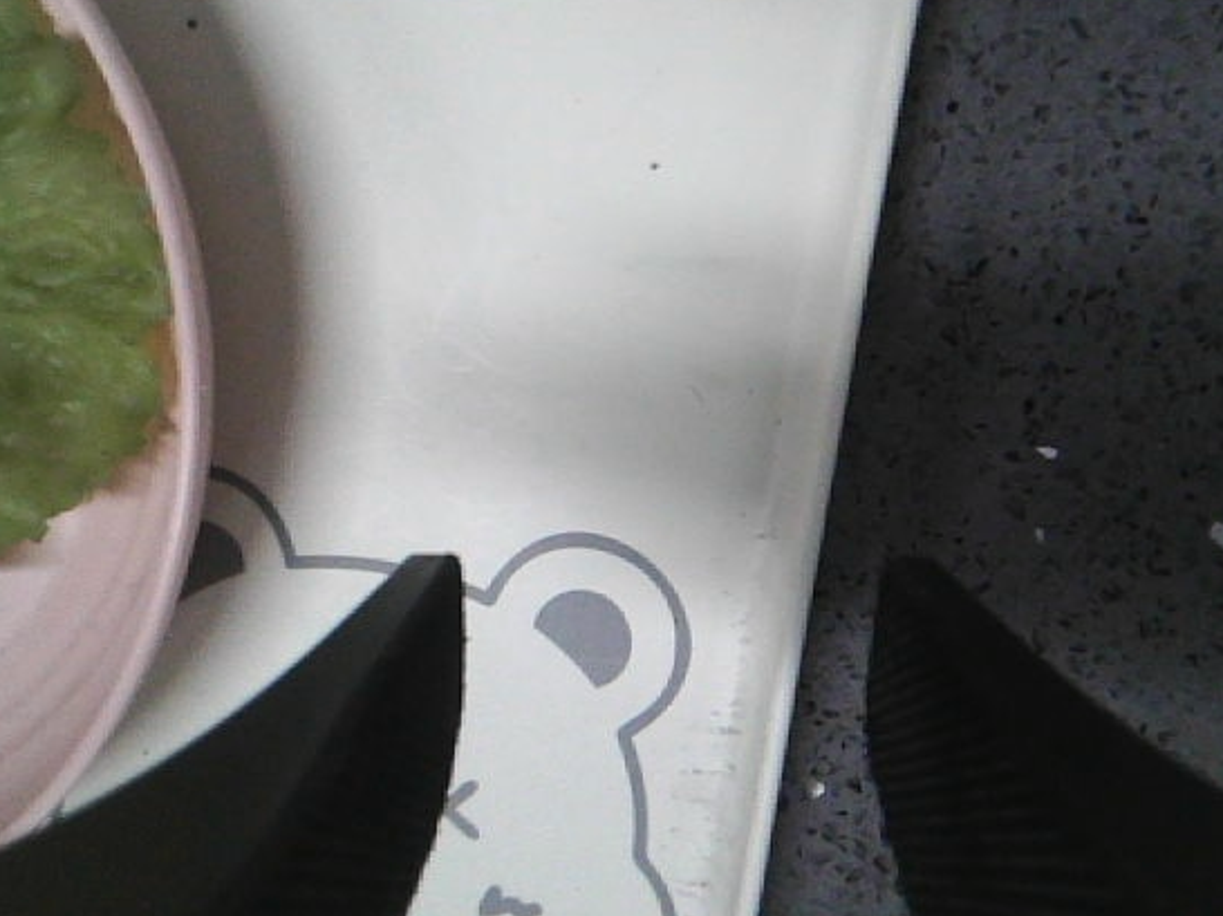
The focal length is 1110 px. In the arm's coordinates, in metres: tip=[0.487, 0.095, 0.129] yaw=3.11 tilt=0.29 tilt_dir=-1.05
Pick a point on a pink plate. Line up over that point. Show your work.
Pink plate: pixel (59, 621)
Spot straight below the gripper: (729, 503)
Offset right in the image ≈ -0.123 m
Offset up in the image ≈ -0.030 m
Image right, in the arm's axes = (cos(yaw), sin(yaw)) = (cos(3.11), sin(3.11)) = (-1.000, 0.032)
Image up, in the arm's axes = (-sin(yaw), cos(yaw)) = (-0.032, -1.000)
Move = offset right · image right + offset up · image up = -0.123 · (-1.000, 0.032) + (-0.030) · (-0.032, -1.000) = (0.124, 0.026) m
Target = tip + move = (0.487, 0.095) + (0.124, 0.026) = (0.611, 0.121) m
Length of the move = √(0.124² + 0.026²) = 0.127 m
Lined up before moving (within 0.02 m)? 0.127 ≥ 0.02, so no
